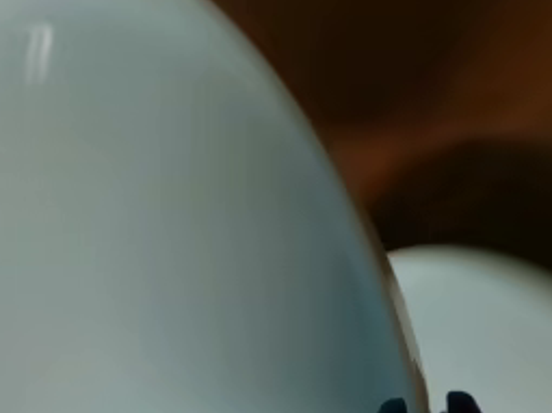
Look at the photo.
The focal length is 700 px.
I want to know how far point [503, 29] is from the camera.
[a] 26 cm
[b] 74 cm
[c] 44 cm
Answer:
a
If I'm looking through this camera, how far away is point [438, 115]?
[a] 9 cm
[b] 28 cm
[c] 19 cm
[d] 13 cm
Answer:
b
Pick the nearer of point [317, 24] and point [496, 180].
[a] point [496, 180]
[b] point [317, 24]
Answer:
a
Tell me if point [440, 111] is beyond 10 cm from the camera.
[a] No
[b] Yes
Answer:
b
